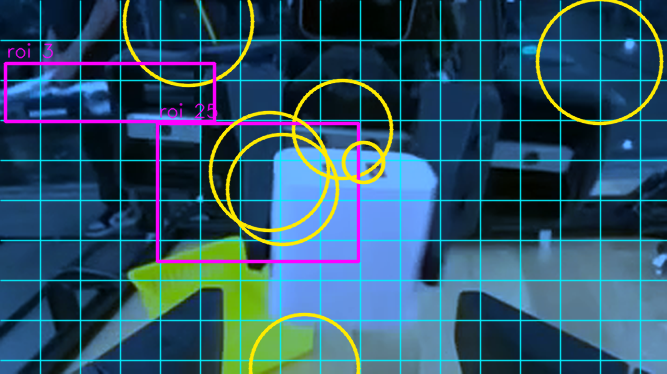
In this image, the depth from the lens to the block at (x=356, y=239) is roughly 16 cm.
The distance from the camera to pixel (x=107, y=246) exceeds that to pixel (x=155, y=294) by 234 cm.
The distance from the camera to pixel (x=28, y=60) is 347 cm.
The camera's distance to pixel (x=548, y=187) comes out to 25 cm.
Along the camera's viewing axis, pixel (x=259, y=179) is 20 cm out.
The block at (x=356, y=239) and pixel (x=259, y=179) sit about 5 cm from each other.
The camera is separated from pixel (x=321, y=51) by 25 cm.
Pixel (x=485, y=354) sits 11 cm from the camera.
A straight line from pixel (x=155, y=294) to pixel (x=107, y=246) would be 253 cm long.
